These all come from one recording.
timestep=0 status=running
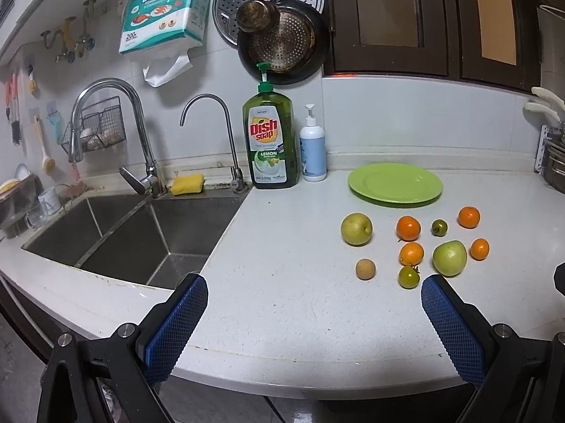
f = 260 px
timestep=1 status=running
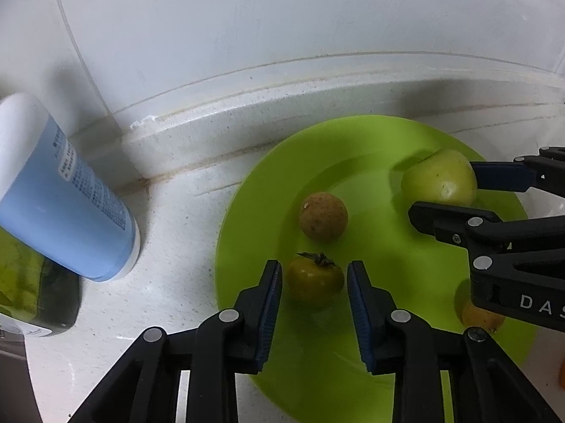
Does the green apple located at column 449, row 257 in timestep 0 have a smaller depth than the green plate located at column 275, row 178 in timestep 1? No
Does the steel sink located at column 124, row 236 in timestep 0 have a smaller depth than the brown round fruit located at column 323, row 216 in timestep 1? No
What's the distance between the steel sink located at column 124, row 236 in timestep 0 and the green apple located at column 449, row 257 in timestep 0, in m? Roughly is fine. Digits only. 0.72
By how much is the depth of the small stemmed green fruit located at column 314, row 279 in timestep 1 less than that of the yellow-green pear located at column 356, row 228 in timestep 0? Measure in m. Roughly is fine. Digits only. 0.27
